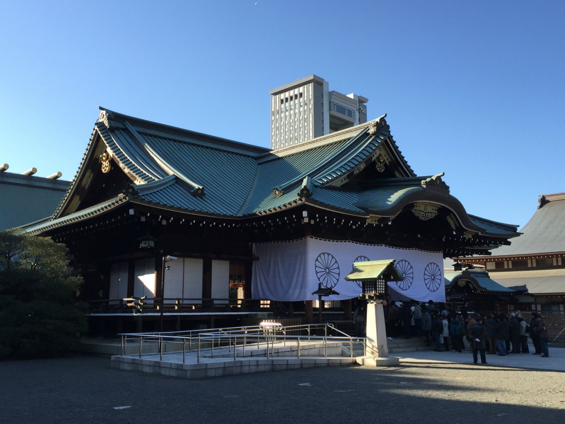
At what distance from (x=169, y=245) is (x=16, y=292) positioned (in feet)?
17.0

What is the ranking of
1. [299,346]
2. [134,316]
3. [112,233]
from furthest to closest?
[112,233]
[134,316]
[299,346]

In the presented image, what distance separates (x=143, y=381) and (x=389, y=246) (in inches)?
532

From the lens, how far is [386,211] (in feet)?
62.5

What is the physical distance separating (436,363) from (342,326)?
5357mm

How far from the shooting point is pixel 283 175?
24.3 meters

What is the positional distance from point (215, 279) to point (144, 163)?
5618 millimetres

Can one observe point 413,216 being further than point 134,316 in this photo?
Yes

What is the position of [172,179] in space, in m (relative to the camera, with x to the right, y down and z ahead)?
(-4.13, -1.21, 19.91)

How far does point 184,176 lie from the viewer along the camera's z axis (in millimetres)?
20609

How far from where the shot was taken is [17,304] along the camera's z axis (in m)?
16.1

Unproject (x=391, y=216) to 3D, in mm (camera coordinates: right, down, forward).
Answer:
(3962, 147, 19281)

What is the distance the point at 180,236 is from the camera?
64.8ft

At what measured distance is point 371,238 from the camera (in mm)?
22016

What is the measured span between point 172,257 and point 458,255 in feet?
55.0

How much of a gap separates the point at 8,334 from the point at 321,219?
10598 mm

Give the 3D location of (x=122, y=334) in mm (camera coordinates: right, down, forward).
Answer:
(-4460, 3425, 14844)

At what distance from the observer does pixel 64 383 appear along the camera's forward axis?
11.5m

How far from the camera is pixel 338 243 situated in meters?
20.6

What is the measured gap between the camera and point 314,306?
835 inches

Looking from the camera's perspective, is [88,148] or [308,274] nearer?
[308,274]

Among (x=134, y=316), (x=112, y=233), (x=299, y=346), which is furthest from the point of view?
(x=112, y=233)

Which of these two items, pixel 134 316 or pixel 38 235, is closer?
pixel 134 316
